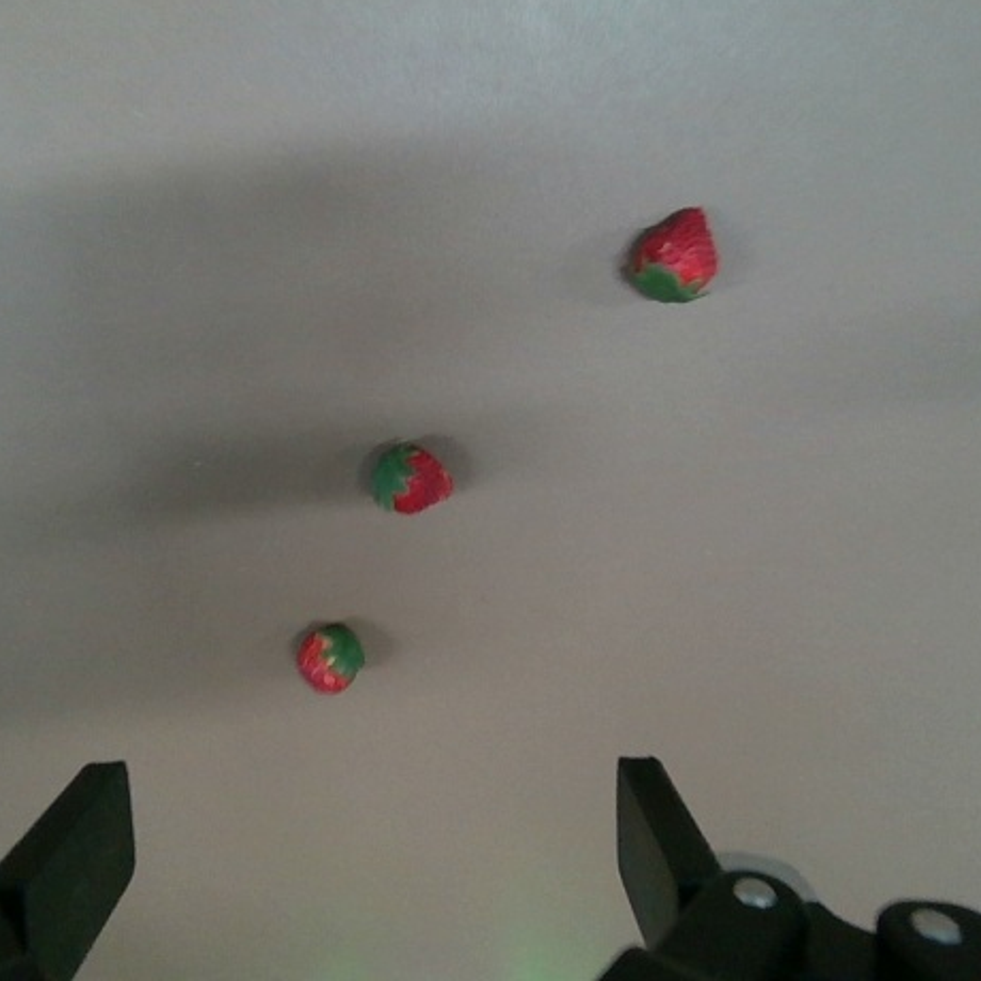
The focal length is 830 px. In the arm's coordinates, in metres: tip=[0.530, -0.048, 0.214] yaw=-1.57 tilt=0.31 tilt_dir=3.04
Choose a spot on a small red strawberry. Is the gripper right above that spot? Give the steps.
Small red strawberry: at (672, 256)
Where the gripper would land: (415, 399)
Error right in the image ≈ 0.101 m
Error up in the image ≈ 0.067 m
Image right, in the arm's axes = (cos(yaw), sin(yaw)) = (cos(-1.57), sin(-1.57)) = (0.001, -1.000)
Image up, in the arm's axes = (-sin(yaw), cos(yaw)) = (1.000, 0.001)
Move = error right * image right + error up * image up = 0.101 * (0.001, -1.000) + 0.067 * (1.000, 0.001) = (0.067, -0.101) m
New position = tip + move = (0.530, -0.048) + (0.067, -0.101) = (0.597, -0.149) m
Length of the move = sqrt(0.067^2 + (-0.101)^2) = 0.121 m
Lined up (within 0.02 m)? 0.121 >= 0.02, so no
